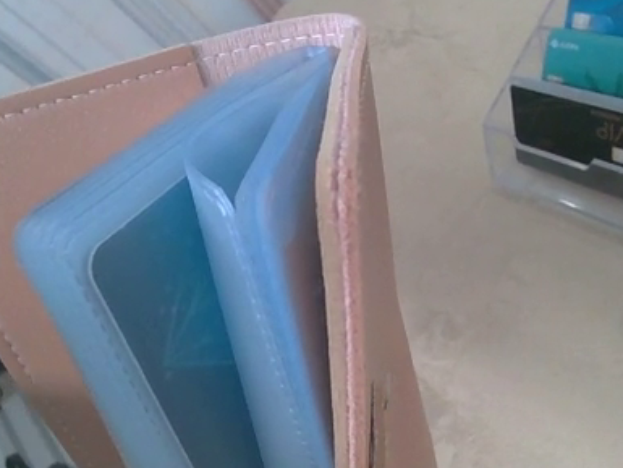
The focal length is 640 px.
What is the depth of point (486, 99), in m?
0.458
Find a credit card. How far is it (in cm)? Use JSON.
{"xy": [620, 67], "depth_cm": 34.0}
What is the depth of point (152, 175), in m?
0.077
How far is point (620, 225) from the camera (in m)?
0.358
